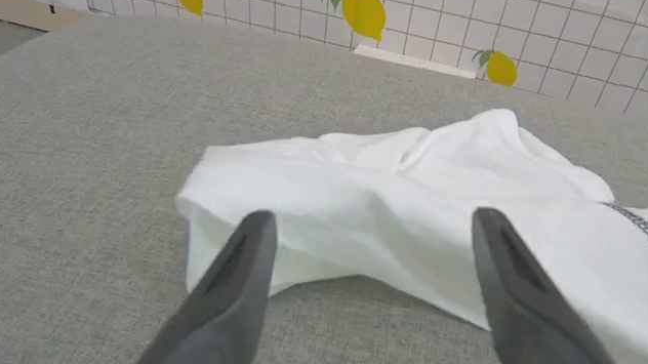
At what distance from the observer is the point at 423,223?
0.577 feet

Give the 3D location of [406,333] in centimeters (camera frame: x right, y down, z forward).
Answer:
(3.1, 5.7, 18.7)

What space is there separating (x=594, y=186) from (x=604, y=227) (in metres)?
0.049

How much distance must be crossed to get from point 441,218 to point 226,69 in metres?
0.224

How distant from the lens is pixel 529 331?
3.03 inches

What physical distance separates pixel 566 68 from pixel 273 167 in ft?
2.583

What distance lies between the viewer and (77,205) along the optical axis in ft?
0.763

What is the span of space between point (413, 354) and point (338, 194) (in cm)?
6.5

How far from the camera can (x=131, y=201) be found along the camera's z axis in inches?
9.30

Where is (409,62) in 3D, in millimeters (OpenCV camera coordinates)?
(152, -214, 883)

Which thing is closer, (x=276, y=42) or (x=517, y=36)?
(x=276, y=42)

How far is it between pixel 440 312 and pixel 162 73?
0.795 ft

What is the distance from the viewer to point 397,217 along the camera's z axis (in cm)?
17.7

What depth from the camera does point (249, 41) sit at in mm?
397

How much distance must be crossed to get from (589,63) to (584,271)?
2.395ft

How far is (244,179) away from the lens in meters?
0.178

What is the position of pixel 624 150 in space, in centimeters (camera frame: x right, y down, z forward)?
(19.2, -2.1, 30.7)

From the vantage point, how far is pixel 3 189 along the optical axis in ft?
0.784

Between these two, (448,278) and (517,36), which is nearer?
(448,278)

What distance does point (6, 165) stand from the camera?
253 mm

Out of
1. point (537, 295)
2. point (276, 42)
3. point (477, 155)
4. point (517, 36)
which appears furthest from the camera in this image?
point (517, 36)

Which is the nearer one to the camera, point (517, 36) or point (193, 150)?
point (193, 150)

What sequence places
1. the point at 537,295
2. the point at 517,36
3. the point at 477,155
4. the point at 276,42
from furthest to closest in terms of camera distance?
the point at 517,36 → the point at 276,42 → the point at 477,155 → the point at 537,295
